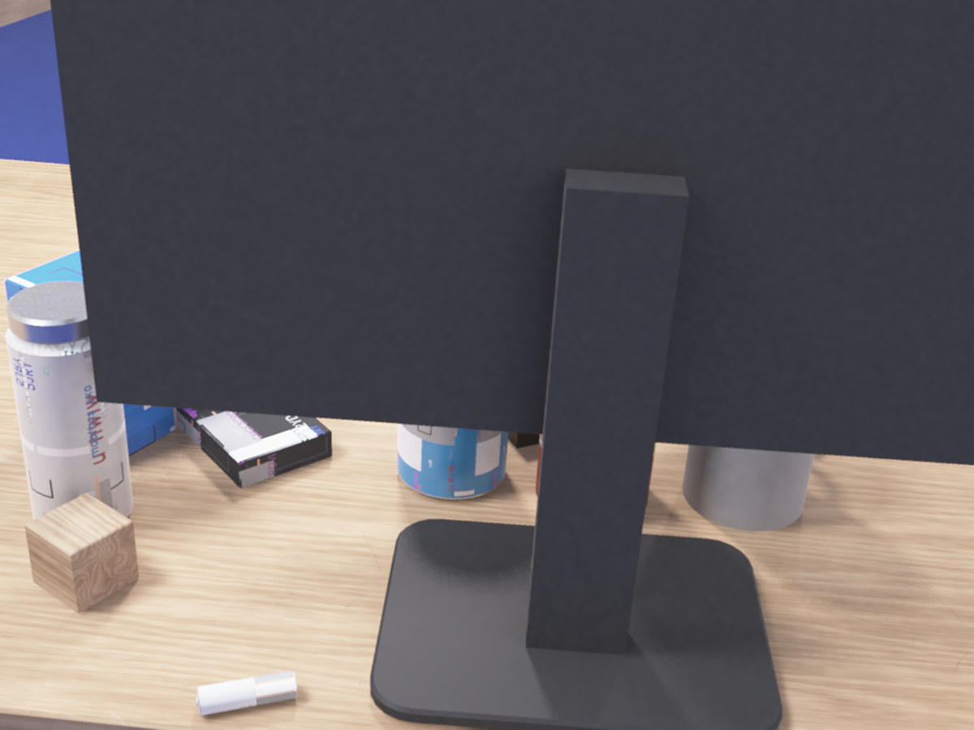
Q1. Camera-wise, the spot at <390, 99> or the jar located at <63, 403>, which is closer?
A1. The spot at <390, 99>.

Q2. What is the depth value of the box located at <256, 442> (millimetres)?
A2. 836 mm.

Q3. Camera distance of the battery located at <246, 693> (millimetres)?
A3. 647 mm.

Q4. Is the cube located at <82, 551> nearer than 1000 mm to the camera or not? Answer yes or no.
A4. Yes.

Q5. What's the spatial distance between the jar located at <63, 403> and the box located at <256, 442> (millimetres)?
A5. 151 mm.

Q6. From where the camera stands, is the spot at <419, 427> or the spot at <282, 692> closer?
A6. The spot at <282, 692>.

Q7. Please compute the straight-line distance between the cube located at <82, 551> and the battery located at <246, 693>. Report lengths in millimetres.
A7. 130 mm.

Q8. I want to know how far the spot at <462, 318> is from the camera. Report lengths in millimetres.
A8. 624 mm.

